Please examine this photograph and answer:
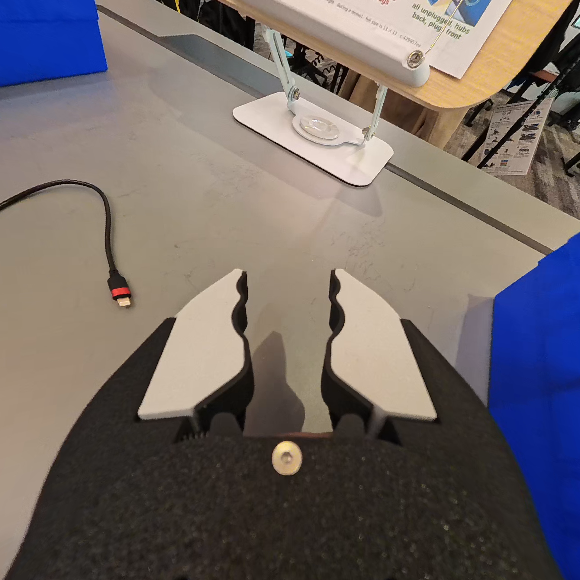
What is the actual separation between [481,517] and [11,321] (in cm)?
23.2

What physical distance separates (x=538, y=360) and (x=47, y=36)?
56.1cm

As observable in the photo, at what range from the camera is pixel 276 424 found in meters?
0.15

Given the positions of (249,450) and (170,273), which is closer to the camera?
(249,450)

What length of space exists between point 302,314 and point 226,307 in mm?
110

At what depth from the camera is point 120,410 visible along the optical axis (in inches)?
2.42

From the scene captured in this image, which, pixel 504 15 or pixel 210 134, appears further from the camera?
pixel 210 134

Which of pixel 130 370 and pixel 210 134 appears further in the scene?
pixel 210 134

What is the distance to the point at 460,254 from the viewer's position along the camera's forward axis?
29.5cm

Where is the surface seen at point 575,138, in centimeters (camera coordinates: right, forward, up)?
(454.1, 386.9, 240.4)

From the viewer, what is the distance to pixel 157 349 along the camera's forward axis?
3.07 inches

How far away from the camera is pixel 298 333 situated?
19.0 centimetres

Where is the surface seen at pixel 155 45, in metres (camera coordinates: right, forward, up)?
(-0.232, 0.419, 0.420)

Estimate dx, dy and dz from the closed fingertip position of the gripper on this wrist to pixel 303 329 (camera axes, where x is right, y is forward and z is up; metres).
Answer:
(0.011, 0.049, -0.041)

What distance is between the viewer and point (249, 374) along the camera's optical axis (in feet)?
0.24

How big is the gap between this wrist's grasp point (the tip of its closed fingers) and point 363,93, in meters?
1.56

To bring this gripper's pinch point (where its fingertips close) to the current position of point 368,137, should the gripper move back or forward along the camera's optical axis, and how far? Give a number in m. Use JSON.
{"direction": "forward", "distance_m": 0.223}

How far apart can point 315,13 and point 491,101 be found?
5054 millimetres

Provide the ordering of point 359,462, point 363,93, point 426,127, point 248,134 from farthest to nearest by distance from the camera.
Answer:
point 363,93
point 426,127
point 248,134
point 359,462

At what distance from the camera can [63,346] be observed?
5.86 inches

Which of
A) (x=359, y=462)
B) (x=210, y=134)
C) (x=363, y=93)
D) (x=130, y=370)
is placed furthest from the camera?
(x=363, y=93)

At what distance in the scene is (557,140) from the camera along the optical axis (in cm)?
359.9

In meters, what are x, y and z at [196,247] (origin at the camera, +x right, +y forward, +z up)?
(-0.082, 0.212, 0.037)

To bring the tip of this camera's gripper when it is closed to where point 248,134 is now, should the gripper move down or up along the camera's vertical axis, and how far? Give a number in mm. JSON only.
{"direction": "up", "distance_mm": 203}

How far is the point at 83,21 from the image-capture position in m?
0.29

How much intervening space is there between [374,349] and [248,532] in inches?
2.20

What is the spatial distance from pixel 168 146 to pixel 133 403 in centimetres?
30.6
